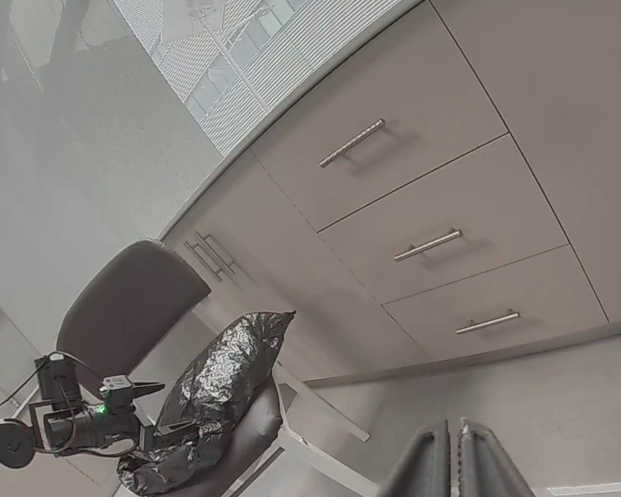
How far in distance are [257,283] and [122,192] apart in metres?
0.757

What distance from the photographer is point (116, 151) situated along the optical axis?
4.634 feet

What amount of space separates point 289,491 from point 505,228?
1.042m

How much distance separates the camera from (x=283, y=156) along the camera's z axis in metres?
0.704

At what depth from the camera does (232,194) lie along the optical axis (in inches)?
33.60

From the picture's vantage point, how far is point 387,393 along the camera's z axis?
1.101 meters

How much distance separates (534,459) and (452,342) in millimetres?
319

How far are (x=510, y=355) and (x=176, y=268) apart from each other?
833mm

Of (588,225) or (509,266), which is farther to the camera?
(509,266)

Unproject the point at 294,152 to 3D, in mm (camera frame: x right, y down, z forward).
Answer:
(-34, -175, 683)

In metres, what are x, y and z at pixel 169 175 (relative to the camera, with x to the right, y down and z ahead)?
(-0.569, -0.278, 1.480)

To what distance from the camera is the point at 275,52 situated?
1.107 metres

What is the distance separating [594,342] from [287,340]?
2.884ft

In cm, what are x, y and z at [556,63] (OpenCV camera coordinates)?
(29.6, -24.3, 35.7)

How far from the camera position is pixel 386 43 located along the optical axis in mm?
469

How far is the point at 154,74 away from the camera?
1471 mm

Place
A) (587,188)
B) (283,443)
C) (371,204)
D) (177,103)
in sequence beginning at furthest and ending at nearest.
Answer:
1. (177,103)
2. (371,204)
3. (283,443)
4. (587,188)

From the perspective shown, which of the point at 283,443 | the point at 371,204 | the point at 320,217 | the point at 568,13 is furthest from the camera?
the point at 320,217

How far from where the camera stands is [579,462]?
0.492 meters

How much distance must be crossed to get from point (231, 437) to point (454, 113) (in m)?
0.608

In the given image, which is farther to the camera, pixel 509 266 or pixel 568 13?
pixel 509 266

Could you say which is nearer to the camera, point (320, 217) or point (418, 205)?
point (418, 205)

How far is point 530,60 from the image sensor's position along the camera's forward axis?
14.76 inches
